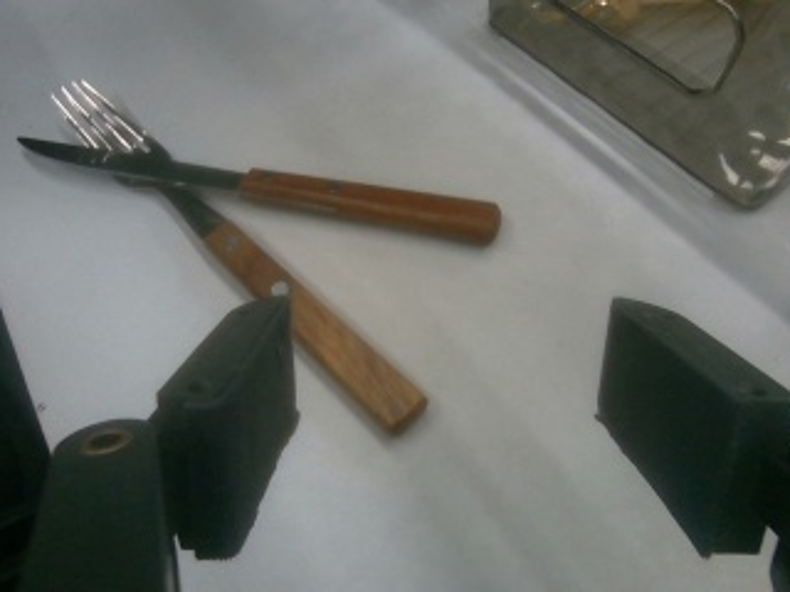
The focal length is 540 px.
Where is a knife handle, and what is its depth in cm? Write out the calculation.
Pixel: (460, 218)
Endpoints: (244, 177), (496, 225)
Apparent size = sqrt((496 - 244)^2 + (225 - 177)^2) = 257 px
Actual size: about 9.6 cm
Distance = focal length * actual size / apparent size = 540 * 9.6 / 257 = 20.2 cm
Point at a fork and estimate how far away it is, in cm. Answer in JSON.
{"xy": [369, 376], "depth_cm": 16.4}
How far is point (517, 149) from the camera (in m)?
0.219
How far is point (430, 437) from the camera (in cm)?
16.4
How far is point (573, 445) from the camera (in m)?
0.161
